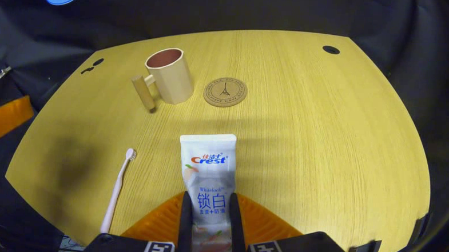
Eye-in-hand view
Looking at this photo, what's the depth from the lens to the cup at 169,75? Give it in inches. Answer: About 13.2 in from the camera.
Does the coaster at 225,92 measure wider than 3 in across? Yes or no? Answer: yes
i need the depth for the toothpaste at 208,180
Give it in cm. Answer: I'd say 13.2 cm.
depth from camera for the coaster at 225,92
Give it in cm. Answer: Approximately 39.0 cm.
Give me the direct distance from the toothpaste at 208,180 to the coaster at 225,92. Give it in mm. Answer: Straight line: 285 mm.
